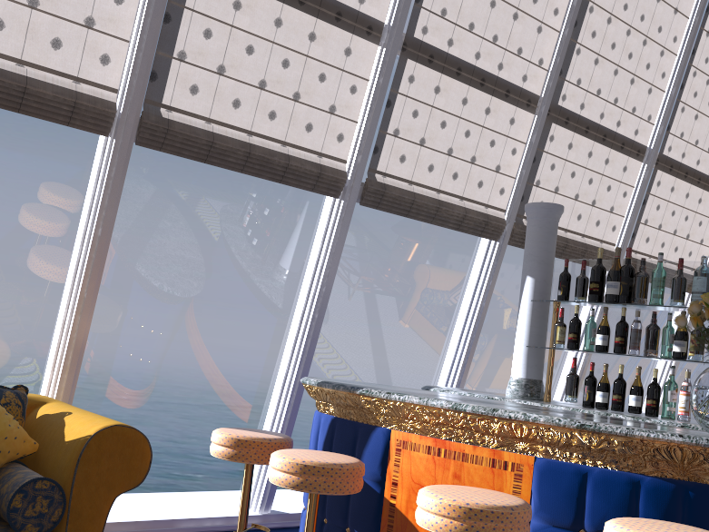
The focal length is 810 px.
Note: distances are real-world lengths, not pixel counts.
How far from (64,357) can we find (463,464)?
2.21 meters

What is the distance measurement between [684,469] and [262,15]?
3.11m

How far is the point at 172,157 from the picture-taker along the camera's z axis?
83.8 ft

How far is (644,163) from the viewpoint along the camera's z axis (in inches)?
271

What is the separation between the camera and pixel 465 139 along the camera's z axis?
5563mm

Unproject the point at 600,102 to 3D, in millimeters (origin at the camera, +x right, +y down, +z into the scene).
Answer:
(1906, -1267, 6329)

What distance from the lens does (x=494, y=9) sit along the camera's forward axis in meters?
5.44

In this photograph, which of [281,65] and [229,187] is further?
[229,187]

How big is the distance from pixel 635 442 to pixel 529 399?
1670mm

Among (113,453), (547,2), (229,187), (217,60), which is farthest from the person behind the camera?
(229,187)

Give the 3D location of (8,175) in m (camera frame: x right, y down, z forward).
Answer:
(-10.03, -2.61, 23.42)

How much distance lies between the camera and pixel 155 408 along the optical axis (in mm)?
24751

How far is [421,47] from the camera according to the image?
5148 mm

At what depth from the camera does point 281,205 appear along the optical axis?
87.0ft

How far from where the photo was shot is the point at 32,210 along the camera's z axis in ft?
77.0

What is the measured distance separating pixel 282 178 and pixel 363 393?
1630 millimetres

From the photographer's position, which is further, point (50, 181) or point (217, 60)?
point (50, 181)

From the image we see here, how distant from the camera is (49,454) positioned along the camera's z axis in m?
3.13

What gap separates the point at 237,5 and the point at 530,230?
2.05 metres

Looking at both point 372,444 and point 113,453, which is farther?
point 372,444

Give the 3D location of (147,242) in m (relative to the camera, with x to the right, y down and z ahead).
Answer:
(-6.35, -0.70, 24.69)

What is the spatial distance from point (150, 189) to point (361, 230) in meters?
7.11

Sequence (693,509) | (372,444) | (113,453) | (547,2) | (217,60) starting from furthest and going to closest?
1. (547,2)
2. (217,60)
3. (372,444)
4. (113,453)
5. (693,509)
